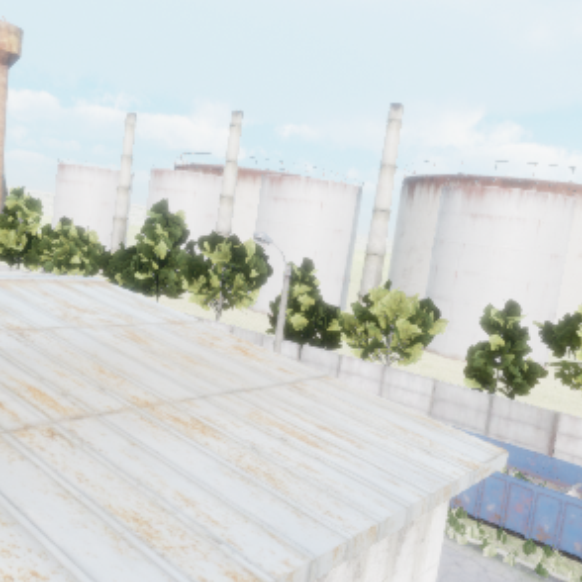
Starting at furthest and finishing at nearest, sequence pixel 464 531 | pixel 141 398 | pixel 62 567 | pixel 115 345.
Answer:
pixel 464 531 > pixel 115 345 > pixel 141 398 > pixel 62 567

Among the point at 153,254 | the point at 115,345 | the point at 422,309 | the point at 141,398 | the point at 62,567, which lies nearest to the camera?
the point at 62,567

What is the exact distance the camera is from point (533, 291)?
6297 centimetres

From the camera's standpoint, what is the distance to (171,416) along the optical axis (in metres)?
6.58

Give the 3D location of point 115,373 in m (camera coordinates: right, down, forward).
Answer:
(-2.13, 1.00, 7.50)

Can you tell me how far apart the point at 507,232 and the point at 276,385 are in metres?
58.1

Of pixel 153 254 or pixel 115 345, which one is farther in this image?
pixel 153 254

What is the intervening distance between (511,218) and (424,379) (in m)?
32.9

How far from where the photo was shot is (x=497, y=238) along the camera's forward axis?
62538mm

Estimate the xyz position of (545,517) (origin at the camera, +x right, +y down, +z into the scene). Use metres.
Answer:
(9.36, 8.45, 24.18)

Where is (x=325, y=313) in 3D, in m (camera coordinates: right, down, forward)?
(2.37, 1.70, 45.87)

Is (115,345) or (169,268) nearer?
(115,345)

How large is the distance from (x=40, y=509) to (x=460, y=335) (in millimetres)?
62779

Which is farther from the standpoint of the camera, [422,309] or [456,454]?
[422,309]

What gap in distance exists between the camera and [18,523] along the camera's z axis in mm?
4148

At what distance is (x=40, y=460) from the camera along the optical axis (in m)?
5.05

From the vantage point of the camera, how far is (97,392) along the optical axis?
6.75m

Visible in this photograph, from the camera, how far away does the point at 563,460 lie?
91.7 feet

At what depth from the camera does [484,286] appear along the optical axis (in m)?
63.1

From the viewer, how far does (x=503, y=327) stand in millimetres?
37893

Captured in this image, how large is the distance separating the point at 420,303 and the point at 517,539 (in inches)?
682

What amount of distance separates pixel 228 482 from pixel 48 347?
362 cm

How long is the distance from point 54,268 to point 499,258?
41.9 m
